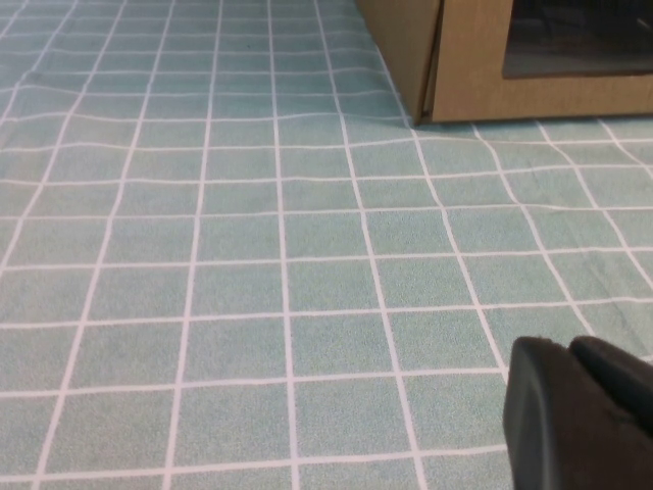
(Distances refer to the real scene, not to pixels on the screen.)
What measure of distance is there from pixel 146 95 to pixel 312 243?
0.221 meters

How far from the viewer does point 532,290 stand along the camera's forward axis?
0.323 metres

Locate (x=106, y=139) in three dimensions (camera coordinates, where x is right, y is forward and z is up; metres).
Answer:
(-0.148, 0.430, 0.077)

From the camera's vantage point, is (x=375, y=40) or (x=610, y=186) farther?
(x=375, y=40)

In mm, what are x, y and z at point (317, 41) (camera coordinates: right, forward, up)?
(-4, 574, 193)

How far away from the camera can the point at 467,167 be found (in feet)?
1.349

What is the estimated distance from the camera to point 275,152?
0.423 m

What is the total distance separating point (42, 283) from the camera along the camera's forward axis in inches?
12.59

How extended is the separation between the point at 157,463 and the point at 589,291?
0.740 feet

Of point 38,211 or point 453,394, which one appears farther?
point 38,211

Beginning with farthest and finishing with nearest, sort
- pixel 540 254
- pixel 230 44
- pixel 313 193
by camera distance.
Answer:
pixel 230 44, pixel 313 193, pixel 540 254

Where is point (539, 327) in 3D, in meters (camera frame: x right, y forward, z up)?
(0.105, 0.303, -0.037)

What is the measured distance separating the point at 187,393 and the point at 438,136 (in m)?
0.267

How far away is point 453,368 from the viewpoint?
282mm

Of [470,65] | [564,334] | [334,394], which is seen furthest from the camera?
[470,65]

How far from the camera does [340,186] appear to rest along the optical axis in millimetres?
393

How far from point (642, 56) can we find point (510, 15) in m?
0.115

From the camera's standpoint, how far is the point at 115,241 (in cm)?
34.7

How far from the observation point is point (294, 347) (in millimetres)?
290

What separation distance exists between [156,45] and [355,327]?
0.378 m

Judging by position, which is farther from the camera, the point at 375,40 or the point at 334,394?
the point at 375,40

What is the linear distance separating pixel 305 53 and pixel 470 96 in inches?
7.15

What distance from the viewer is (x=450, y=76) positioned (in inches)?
16.59
